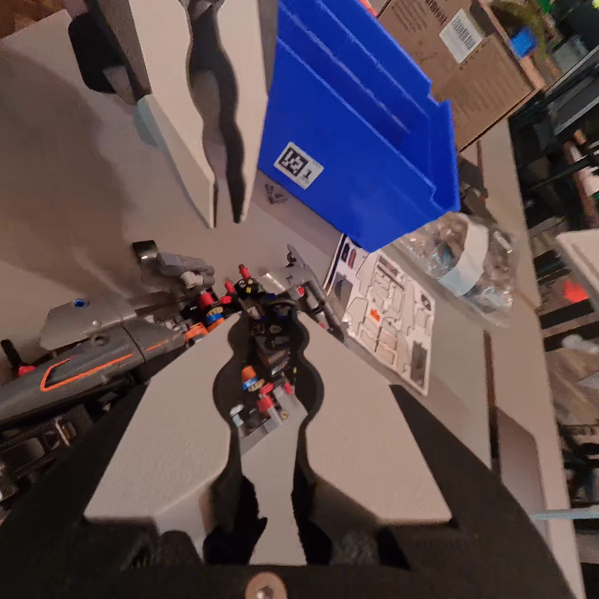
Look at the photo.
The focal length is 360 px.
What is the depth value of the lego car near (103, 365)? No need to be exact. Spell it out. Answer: Fifteen centimetres.
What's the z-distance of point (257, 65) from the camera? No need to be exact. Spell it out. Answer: Twenty centimetres.
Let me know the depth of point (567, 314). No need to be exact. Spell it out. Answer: Two hundred twenty-eight centimetres.
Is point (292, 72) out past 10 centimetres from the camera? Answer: Yes.
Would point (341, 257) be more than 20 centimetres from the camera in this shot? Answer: Yes.
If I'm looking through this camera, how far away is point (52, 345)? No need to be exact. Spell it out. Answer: Fifteen centimetres.
